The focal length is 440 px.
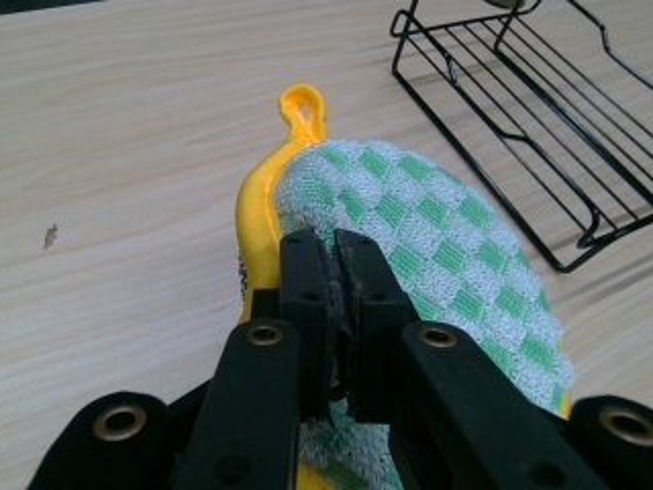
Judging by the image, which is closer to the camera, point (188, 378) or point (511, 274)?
point (511, 274)

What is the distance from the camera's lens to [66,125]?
0.906 ft

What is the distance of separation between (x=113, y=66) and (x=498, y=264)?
299mm

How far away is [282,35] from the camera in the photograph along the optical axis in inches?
14.25

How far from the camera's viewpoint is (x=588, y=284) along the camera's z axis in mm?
279

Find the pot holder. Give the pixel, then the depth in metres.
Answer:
(425,235), 0.150 metres

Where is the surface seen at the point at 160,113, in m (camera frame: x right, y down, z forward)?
(-0.115, -0.091, 0.295)

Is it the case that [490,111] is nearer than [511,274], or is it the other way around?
[511,274]

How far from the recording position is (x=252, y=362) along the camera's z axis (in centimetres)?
6.5

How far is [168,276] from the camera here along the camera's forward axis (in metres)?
0.234

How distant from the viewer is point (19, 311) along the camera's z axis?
0.210 meters

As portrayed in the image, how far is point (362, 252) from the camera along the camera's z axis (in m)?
0.103

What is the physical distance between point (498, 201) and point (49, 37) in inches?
13.68

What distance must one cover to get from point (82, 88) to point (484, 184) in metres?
0.286

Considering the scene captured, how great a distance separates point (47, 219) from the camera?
23.9 centimetres

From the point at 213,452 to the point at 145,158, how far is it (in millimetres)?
258

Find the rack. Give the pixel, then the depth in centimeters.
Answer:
[560,123], 36.0 centimeters

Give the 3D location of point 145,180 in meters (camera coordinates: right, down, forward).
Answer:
(-0.112, -0.040, 0.264)

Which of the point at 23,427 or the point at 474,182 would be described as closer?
the point at 23,427
